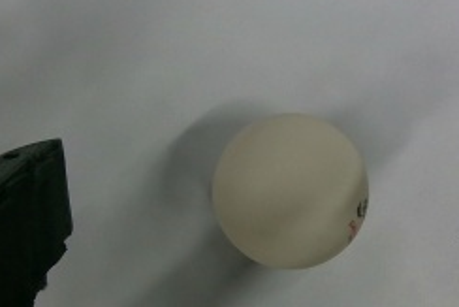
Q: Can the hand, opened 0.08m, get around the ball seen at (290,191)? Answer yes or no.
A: Yes.
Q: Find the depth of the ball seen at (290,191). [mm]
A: About 89mm.
